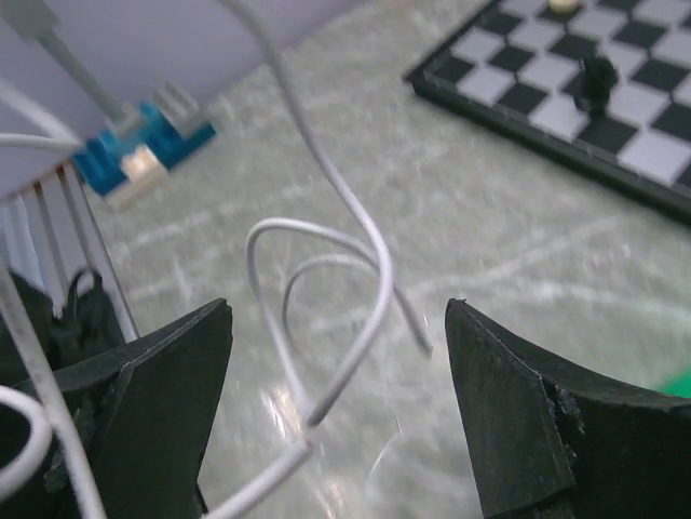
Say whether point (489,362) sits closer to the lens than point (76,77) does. Yes.
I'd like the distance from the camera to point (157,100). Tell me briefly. 43.0 centimetres from the camera.
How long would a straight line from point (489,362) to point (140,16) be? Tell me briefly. 48.1 centimetres or so.
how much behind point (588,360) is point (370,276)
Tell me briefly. It's 6.4 centimetres farther away.
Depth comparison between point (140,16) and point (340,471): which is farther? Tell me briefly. Point (140,16) is deeper.
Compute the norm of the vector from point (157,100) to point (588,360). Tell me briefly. Around 44.6 centimetres.
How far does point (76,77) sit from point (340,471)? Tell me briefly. The distance is about 39.2 centimetres.
